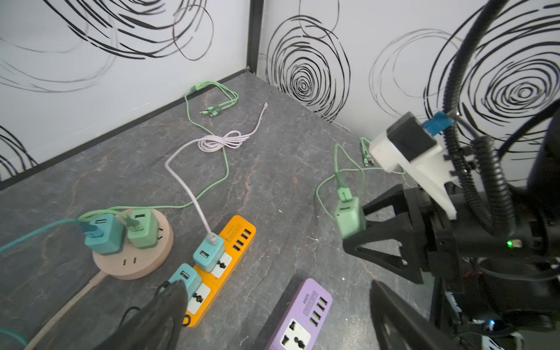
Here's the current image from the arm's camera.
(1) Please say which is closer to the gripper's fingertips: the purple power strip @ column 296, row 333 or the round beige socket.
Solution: the purple power strip
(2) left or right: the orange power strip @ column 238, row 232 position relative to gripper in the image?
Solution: left
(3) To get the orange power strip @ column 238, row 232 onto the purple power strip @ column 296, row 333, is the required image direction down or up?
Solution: down
